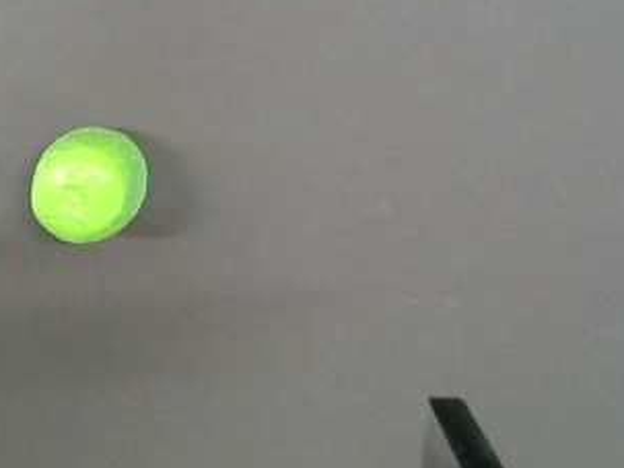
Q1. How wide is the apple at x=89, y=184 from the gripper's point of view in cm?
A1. Close to 8cm.

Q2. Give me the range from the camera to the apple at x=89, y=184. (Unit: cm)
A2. I'd say 50cm.

